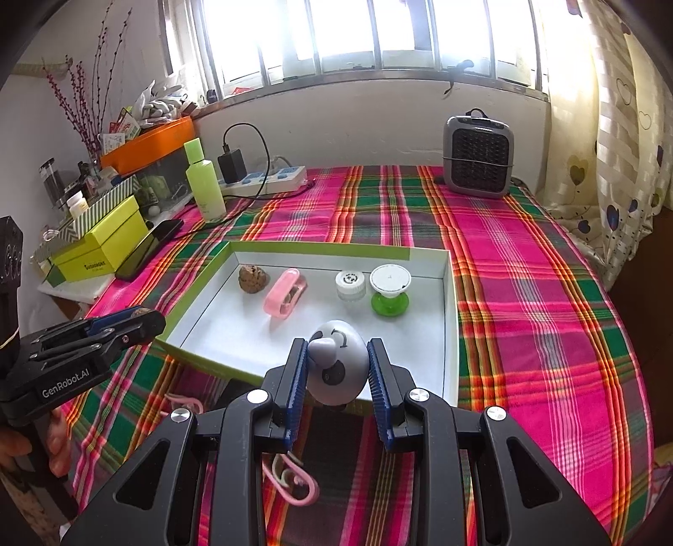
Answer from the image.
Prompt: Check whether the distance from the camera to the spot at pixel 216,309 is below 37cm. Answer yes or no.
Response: yes

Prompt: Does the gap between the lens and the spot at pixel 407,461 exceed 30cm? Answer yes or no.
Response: no

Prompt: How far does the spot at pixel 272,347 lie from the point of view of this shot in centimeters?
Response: Close to 21.1cm.

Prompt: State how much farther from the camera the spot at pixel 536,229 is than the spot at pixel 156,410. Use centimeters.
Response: Just about 11.7cm.

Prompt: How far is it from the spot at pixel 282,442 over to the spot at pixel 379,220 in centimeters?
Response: Estimated: 30.6cm.

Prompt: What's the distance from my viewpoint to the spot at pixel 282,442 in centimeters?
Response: The spot at pixel 282,442 sits about 6.6cm away.

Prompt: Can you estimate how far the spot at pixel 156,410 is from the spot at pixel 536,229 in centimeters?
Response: Around 50.7cm.

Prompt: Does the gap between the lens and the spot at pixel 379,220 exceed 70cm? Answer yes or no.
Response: no

